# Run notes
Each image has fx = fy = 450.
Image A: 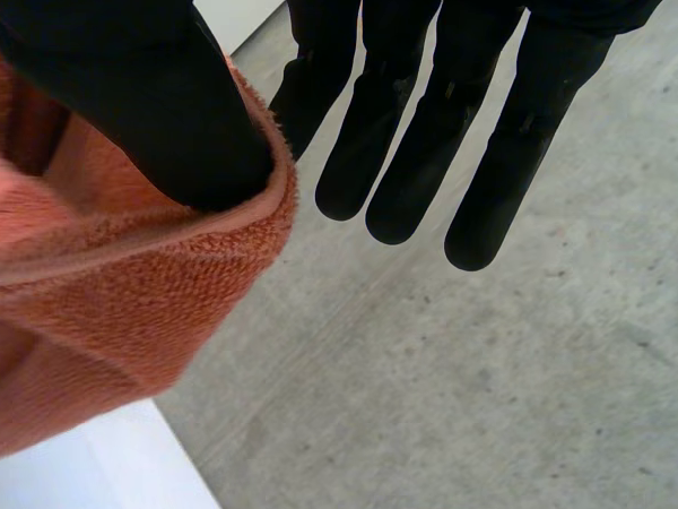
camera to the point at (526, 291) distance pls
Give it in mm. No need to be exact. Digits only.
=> 615
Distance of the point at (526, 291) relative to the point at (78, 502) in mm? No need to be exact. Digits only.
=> 590
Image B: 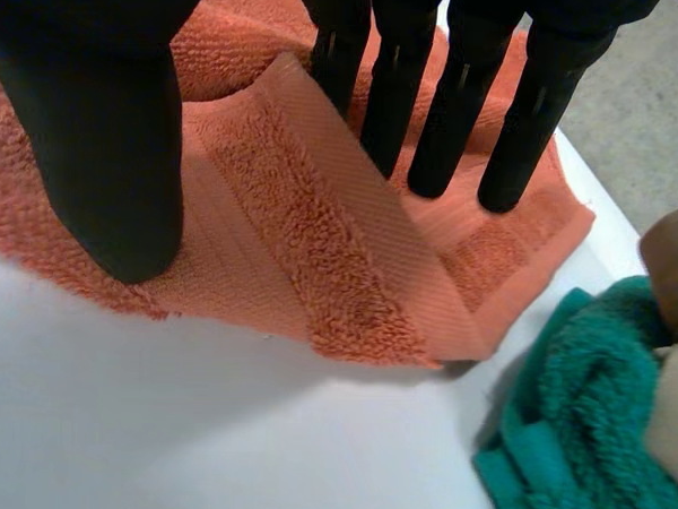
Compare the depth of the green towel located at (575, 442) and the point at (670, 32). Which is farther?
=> point at (670, 32)
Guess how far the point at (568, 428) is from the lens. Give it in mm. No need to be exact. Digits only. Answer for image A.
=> 549
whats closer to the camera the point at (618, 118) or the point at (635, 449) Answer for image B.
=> point at (635, 449)
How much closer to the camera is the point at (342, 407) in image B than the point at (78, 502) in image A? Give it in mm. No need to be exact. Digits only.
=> 326
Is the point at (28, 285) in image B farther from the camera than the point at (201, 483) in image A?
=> No.
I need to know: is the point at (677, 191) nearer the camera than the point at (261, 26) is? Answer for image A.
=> Yes.
